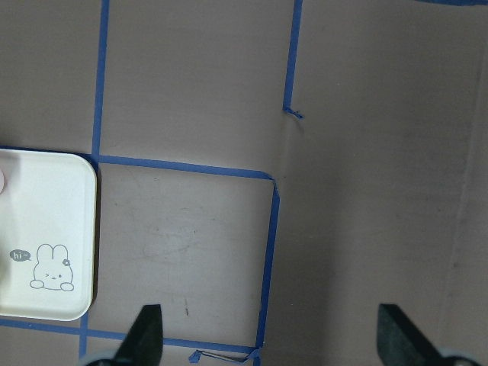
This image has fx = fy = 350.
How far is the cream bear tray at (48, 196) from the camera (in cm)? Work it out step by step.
Real span ≈ 22.7 cm
Edges: (48, 152), (48, 319)
Apparent span = 319 - 152 = 167 px
Depth = focal length · real span / apparent span = 350 · 22.7 / 167 = 47.6 cm
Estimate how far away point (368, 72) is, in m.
0.445
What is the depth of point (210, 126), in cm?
45.4
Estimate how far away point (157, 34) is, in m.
0.443
